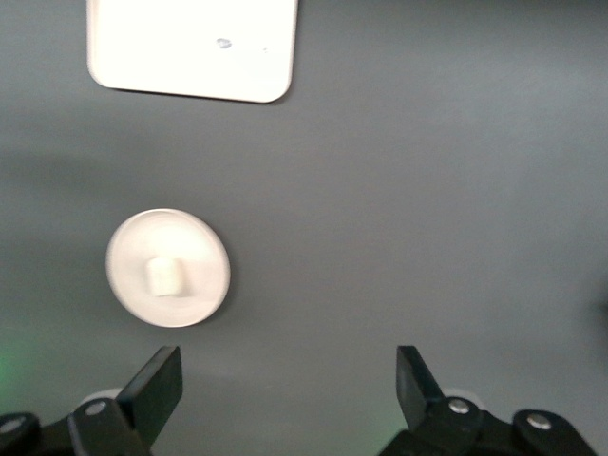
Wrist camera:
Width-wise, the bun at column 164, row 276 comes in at 55 mm.
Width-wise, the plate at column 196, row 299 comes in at 208 mm.
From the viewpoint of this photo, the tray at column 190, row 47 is 545 mm away.
